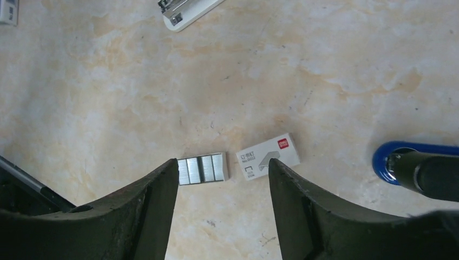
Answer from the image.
Prompt: What forward advance puts the fingertips level with the small white box seen at [277, 148]?
Response: Roughly 4.7 centimeters

Prompt: From the wrist camera, does the small white box seen at [277, 148] show up left or right of the gripper?
Response: Right

